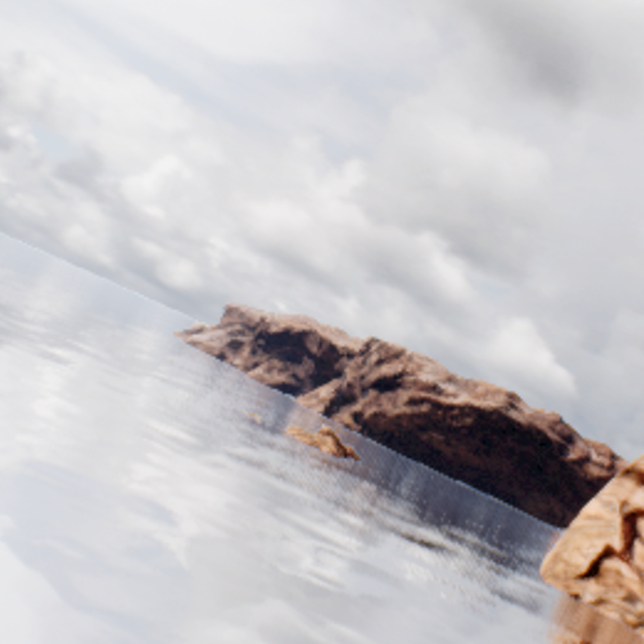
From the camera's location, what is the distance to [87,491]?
31.8 metres

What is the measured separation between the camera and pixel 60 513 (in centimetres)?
2790

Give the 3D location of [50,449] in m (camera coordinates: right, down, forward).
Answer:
(-11.47, 5.35, 35.50)

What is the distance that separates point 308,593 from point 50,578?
11578 millimetres

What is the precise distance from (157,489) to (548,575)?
1445 inches

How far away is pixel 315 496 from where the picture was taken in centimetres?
5299

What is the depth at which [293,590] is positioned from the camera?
30698mm

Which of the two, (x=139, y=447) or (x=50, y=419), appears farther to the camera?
(x=139, y=447)

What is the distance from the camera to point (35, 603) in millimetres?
20658

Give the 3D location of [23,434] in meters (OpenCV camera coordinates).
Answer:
(-12.80, 4.77, 35.98)

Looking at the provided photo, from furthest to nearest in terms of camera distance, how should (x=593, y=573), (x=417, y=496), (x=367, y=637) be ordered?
(x=417, y=496)
(x=593, y=573)
(x=367, y=637)

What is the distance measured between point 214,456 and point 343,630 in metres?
23.5

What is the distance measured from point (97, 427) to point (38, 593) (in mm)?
23734

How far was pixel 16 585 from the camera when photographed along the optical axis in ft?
69.3

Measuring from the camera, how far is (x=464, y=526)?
71.5 metres

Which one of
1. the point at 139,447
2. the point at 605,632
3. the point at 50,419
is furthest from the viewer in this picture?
the point at 605,632

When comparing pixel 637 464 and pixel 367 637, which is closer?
pixel 367 637

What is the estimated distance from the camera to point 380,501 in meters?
63.8

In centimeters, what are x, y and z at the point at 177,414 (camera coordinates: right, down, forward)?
(-1071, 686, 6180)

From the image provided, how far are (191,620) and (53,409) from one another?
75.7 ft

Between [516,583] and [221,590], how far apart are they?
3255cm

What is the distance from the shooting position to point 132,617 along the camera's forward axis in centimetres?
2222

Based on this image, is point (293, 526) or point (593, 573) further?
point (593, 573)
